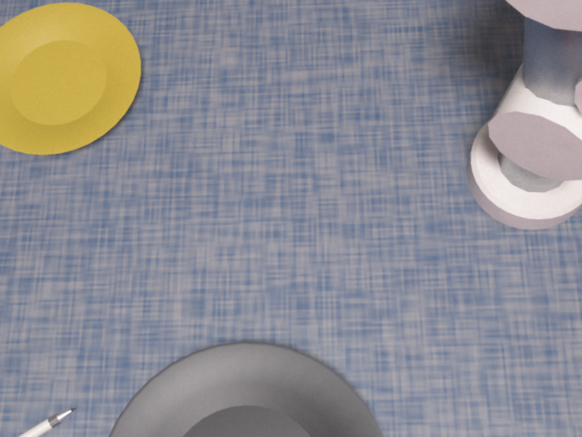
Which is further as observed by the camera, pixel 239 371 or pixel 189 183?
pixel 189 183

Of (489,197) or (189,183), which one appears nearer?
(489,197)

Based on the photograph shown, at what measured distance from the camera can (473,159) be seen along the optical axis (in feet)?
2.377

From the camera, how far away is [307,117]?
0.787m

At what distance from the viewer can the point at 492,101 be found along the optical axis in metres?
0.781

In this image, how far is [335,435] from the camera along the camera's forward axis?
2.191 feet

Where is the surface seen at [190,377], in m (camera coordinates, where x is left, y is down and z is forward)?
(0.086, 0.137, 0.687)

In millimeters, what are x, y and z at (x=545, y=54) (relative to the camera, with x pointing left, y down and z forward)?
(-169, -109, 533)

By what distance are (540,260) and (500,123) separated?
0.171 metres

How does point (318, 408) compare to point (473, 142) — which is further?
point (473, 142)

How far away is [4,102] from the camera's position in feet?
2.646

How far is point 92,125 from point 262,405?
1.050 feet

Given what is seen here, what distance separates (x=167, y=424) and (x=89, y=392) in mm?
80

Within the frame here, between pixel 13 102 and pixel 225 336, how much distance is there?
0.329 metres

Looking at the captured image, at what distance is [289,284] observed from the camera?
0.728 meters

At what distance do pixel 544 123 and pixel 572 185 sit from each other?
0.153m

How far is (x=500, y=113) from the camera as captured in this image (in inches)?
23.46

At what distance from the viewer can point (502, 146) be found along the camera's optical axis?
635mm

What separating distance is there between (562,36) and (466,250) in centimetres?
26.5

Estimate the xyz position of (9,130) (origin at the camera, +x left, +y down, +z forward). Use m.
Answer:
(0.277, -0.086, 0.789)

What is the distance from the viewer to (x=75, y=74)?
81.7 centimetres
